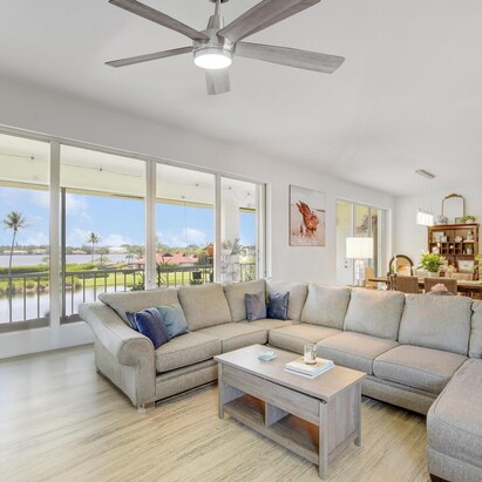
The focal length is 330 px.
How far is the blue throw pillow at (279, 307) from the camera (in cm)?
399.8
